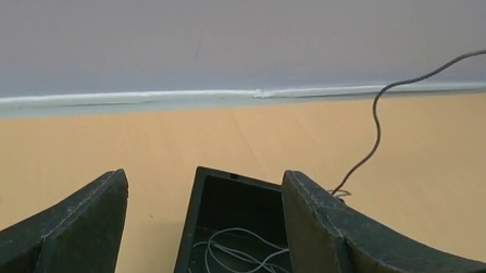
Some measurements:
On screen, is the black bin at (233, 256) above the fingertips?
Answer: No.
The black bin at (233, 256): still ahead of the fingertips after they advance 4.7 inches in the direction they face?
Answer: No.
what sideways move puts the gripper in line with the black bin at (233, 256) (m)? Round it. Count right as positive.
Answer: 0.02
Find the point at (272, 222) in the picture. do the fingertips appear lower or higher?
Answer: Higher.
